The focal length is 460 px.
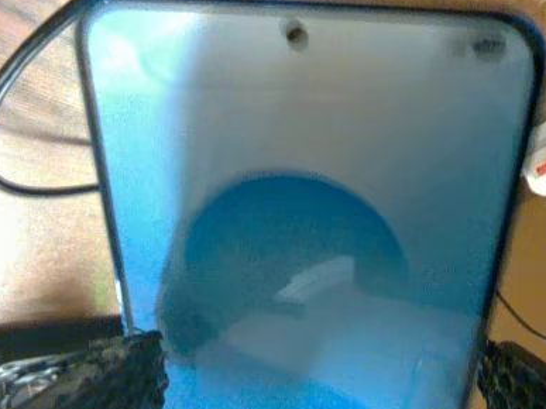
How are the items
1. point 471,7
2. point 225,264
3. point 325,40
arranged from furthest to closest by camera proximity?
point 471,7, point 225,264, point 325,40

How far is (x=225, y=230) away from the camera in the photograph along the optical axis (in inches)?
3.43

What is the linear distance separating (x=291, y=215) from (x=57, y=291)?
35.1 centimetres

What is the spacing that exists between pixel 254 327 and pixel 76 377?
0.108ft

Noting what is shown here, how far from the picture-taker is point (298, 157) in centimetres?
7.9

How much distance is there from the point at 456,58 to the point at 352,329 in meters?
0.055

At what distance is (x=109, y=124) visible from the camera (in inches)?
3.31

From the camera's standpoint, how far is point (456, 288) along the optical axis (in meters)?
0.082

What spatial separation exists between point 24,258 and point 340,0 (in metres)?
0.253

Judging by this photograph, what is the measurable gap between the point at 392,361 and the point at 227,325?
35 millimetres

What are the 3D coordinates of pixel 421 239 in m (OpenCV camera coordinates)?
(0.027, 0.006, 0.080)

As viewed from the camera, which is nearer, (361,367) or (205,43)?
(205,43)

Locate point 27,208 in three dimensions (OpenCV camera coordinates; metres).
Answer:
(-0.128, 0.002, 0.259)

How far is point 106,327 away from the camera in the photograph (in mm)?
510

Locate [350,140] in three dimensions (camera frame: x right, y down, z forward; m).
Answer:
(0.013, -0.011, 0.075)

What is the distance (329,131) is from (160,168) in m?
0.031

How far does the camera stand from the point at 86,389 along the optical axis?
0.074 metres

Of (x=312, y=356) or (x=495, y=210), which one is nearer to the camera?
(x=495, y=210)

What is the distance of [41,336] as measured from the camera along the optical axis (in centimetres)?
45.9

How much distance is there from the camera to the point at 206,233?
3.47 inches

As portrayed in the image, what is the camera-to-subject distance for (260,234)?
0.283ft

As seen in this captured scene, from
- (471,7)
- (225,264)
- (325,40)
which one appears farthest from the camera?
(471,7)

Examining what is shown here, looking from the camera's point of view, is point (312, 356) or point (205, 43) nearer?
point (205, 43)
